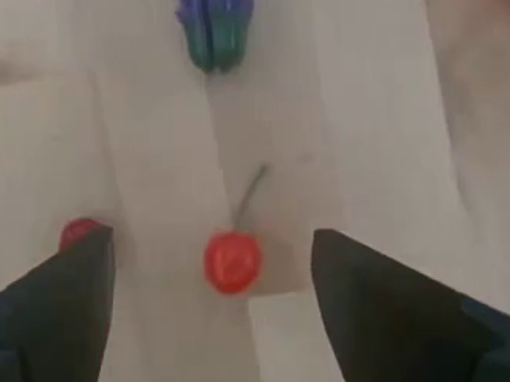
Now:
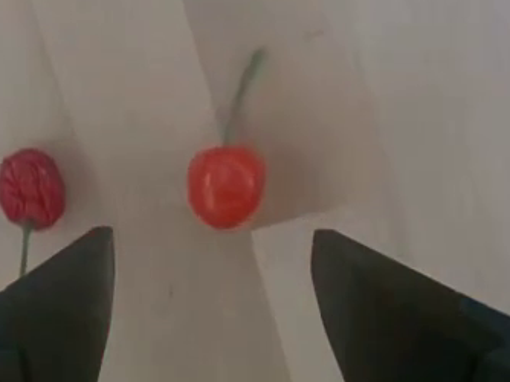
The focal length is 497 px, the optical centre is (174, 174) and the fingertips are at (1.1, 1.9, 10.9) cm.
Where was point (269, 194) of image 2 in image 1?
[264, 272]
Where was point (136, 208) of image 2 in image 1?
[162, 271]
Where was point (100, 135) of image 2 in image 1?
[142, 215]
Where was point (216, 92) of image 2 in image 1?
[230, 194]
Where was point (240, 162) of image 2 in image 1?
[244, 245]
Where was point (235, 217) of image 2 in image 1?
[237, 286]
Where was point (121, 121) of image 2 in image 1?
[158, 206]
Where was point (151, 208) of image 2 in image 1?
[174, 273]
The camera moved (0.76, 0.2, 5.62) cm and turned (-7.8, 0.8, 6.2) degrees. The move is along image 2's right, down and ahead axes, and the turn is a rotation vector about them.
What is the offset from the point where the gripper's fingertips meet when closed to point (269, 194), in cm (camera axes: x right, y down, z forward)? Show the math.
Match in image 1: (264, 272)
Lens distortion: small
With the camera's turn undone = (264, 272) rotated by (7.8, -0.8, -6.2) degrees = (262, 193)
Parallax in x = 262 − 269 = -7 px, too small to triangulate
Depth by eye ≈ 16.1 cm
Right of the camera = (x − centre x) × depth / focal length = (269 − 174) × 16.1 / 497 = 3.1 cm
Down from the camera = (y − centre y) × depth / focal length = (194 − 174) × 16.1 / 497 = 0.6 cm
Offset = (right, down, depth) − fingertips = (3.1, 0.6, 16.1) − (1.1, 1.9, 10.9) = (2.0, -1.3, 5.2) cm
If I closed now, would that point be between the fingertips? no
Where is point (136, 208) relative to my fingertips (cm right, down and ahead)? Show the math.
Match in image 1: (162, 271)
Lens distortion: small
With the camera's turn undone = (162, 271) rotated by (7.8, -0.8, -6.2) degrees = (162, 203)
Parallax in x = 162 − 136 = 26 px
Pixels from centre = 162 − 174 = -12 px
Depth = (focal length × move right − pixels from centre × move ahead) / parallax = (497 × 0.76 − (-12) × 5.62) / 26 = (377.72 − (-67.44)) / 26 = 445.16 / 26 = 17.1 cm
Right of the camera = (x − centre x) × depth / focal length = (136 − 174) × 17.1 / 497 = -1.3 cm
Down from the camera = (y − centre y) × depth / focal length = (208 − 174) × 17.1 / 497 = 1.2 cm
Offset = (right, down, depth) − fingertips = (-1.3, 1.2, 17.1) − (1.1, 1.9, 10.9) = (-2.4, -0.7, 6.2) cm
If I closed now, would that point be between the fingertips? no
